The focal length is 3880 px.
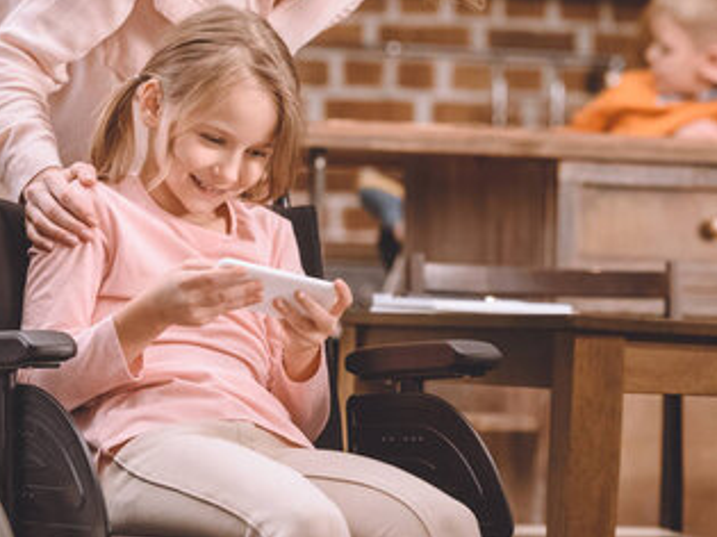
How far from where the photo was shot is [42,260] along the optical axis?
12.4 ft

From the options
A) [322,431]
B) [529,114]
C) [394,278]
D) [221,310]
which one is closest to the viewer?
[221,310]

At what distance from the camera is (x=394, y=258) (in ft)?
25.9

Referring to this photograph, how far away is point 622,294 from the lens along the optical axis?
5776 millimetres

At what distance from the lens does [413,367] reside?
12.7 feet

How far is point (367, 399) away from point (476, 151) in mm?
2698

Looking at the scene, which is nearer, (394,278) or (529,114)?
(394,278)

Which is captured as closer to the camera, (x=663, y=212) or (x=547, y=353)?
(x=547, y=353)

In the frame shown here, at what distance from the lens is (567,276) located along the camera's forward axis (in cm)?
575

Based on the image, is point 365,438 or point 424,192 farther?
point 424,192

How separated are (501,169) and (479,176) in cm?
6

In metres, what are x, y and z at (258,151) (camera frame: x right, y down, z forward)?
(-0.10, -0.12, 3.84)

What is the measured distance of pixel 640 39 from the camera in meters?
7.93

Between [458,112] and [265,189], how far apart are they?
5.06 meters

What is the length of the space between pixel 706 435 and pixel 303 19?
227 centimetres

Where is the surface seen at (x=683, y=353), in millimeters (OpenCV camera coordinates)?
(344, 90, 4102)

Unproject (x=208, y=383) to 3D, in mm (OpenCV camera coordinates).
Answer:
(-146, 112, 3772)

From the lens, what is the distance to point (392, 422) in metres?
3.92

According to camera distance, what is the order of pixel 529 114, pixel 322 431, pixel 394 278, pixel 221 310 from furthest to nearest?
pixel 529 114, pixel 394 278, pixel 322 431, pixel 221 310

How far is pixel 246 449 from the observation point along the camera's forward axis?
3.50m

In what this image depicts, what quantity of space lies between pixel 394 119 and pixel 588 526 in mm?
5019

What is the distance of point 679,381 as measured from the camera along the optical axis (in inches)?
162

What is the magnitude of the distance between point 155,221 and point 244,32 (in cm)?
21
